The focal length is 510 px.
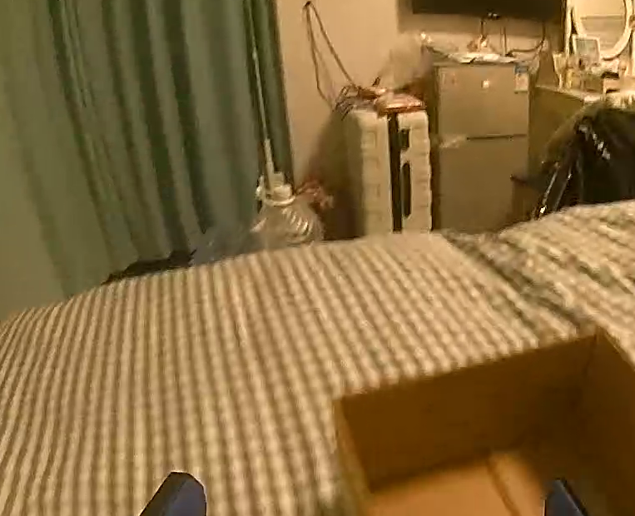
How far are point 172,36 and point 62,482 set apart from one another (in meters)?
2.03

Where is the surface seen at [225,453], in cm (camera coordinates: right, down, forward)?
(-8.6, 17.2, 43.0)

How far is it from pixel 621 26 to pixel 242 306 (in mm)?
2459

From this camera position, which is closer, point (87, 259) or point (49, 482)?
point (49, 482)

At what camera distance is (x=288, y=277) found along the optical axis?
0.67 metres

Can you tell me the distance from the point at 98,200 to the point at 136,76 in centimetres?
56.7

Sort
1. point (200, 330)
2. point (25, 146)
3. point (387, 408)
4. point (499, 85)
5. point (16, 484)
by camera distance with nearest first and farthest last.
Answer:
1. point (387, 408)
2. point (16, 484)
3. point (200, 330)
4. point (25, 146)
5. point (499, 85)

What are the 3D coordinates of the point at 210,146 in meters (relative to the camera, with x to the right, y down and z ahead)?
(-0.477, -0.506, 2.226)

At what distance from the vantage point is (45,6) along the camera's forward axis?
1.76 meters

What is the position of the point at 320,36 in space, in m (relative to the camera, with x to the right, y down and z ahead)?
(-0.006, -0.960, 2.068)

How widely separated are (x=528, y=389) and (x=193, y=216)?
2.13m

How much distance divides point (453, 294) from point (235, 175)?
1846mm

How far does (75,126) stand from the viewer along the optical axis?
200.6 cm

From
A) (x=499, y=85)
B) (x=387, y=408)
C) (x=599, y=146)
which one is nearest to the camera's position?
(x=387, y=408)

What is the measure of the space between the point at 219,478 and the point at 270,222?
1328mm

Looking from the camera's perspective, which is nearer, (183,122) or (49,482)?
(49,482)

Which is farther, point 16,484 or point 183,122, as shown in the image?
point 183,122

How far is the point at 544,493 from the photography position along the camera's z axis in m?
0.34

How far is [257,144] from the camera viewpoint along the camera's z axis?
229.3 cm

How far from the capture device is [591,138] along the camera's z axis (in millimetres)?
1266

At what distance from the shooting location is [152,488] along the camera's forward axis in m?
0.40

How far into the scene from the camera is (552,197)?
1374 mm

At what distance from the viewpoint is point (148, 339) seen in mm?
594
